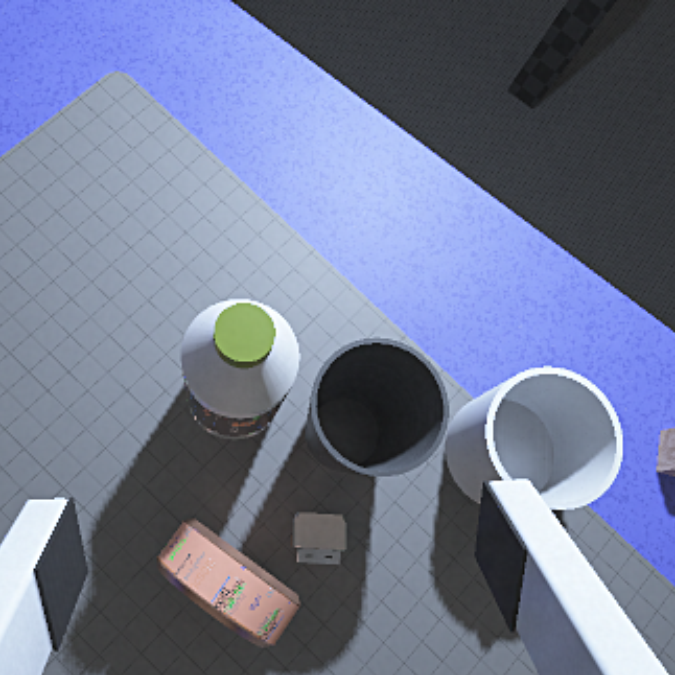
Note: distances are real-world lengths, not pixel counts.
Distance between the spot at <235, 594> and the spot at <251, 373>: 0.117 metres
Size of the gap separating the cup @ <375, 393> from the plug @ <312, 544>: 0.029 metres
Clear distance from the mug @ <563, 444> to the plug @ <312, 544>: 0.085 metres
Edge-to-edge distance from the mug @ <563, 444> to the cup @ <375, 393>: 0.036 metres
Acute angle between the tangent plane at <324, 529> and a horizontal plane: 1 deg
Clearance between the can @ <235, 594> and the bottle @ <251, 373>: 0.058 metres
